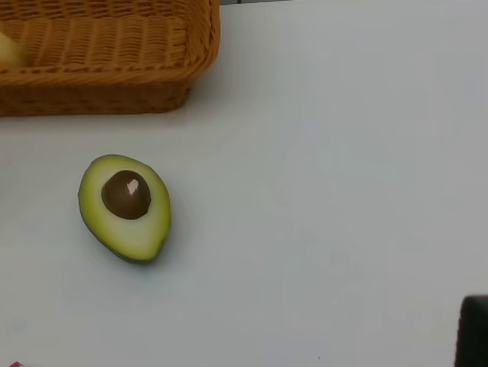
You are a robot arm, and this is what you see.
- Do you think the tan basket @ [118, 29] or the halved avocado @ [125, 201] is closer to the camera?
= halved avocado
